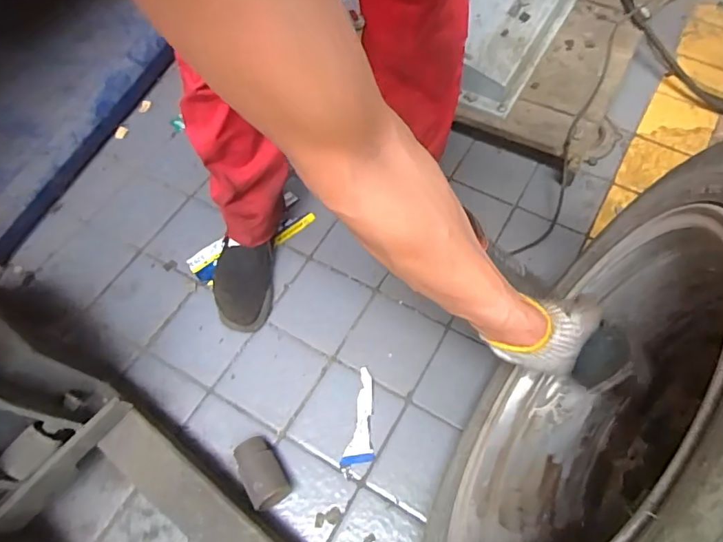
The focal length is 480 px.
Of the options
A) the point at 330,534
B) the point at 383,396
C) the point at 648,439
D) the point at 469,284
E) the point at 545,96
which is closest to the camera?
the point at 469,284

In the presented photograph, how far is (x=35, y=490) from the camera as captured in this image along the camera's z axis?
0.676 meters

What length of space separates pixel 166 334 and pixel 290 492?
1.221 ft

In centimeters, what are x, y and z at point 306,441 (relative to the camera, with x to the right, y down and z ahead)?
(-8.9, 28.3, 78.9)

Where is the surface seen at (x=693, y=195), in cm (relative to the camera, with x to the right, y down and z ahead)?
(31.1, -7.0, 42.8)

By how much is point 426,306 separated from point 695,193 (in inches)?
20.30

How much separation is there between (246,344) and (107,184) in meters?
0.524

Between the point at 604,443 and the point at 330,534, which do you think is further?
the point at 330,534

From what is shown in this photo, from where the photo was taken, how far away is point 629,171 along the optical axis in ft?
3.279

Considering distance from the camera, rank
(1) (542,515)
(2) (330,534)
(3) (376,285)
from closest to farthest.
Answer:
(1) (542,515), (2) (330,534), (3) (376,285)

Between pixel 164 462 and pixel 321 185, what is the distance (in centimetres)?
57.3

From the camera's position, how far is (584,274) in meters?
0.613

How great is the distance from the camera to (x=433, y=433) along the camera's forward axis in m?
0.776

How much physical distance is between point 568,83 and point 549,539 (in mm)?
899

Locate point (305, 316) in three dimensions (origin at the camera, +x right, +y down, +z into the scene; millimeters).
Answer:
(-103, 87, 905)

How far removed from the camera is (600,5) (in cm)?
114.8

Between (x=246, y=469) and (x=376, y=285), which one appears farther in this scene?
(x=376, y=285)

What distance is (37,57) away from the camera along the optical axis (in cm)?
122.5

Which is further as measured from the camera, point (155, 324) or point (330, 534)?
point (155, 324)

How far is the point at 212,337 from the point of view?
0.889 metres

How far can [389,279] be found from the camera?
91.3cm

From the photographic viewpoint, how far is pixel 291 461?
0.775m

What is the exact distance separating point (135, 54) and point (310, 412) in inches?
39.34
